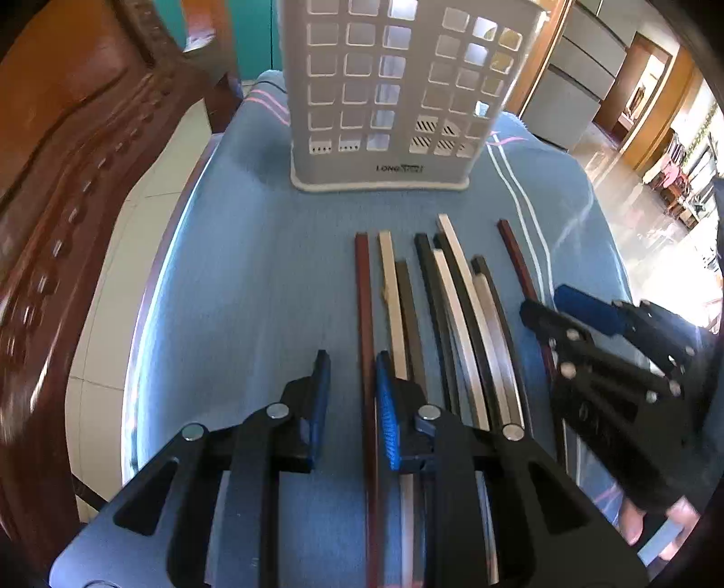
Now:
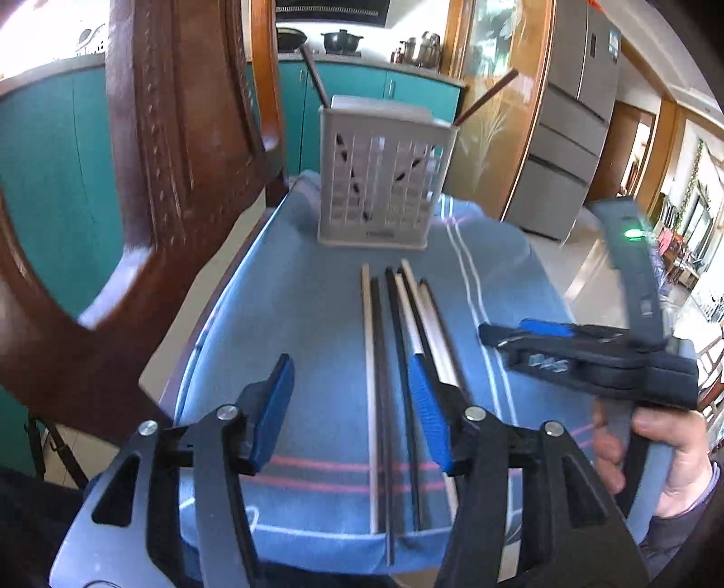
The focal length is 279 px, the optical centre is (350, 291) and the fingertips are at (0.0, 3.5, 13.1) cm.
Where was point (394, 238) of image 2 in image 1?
[422, 173]
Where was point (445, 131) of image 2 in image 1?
[533, 7]
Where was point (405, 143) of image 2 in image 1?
[457, 17]
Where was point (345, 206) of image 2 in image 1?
[336, 126]
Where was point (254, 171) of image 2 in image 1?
[160, 90]
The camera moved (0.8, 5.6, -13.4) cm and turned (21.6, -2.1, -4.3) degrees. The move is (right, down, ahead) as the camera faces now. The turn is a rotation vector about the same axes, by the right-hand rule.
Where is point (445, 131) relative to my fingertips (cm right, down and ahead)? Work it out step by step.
In image 1: (533, 7)
Lens distortion: too large to triangulate
Estimated depth ≈ 23.5 cm
Right of the camera ≈ 9.6 cm
Down from the camera ≈ -16.2 cm
Offset = (right, down, depth) − fingertips = (9.6, -16.2, 23.5) − (0.0, 3.5, 13.1) = (9.6, -19.7, 10.4) cm
Between the fingers? no
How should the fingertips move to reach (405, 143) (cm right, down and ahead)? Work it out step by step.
In image 1: (457, 17)
Lens distortion: too large to triangulate
Estimated depth ≈ 24.5 cm
Right of the camera ≈ 5.5 cm
Down from the camera ≈ -14.8 cm
Offset = (right, down, depth) − fingertips = (5.5, -14.8, 24.5) − (0.0, 3.5, 13.1) = (5.5, -18.3, 11.4) cm
Between the fingers? no
